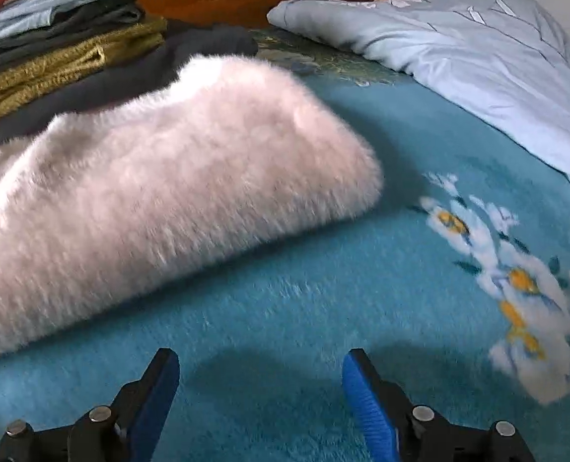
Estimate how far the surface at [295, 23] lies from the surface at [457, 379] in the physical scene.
about 0.71 metres

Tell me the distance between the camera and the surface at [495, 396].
about 0.10 metres

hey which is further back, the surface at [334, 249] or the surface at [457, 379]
the surface at [334, 249]

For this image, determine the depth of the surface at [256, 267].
about 0.15 metres

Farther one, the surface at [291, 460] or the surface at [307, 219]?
the surface at [307, 219]

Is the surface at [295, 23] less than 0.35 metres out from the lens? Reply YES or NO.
NO

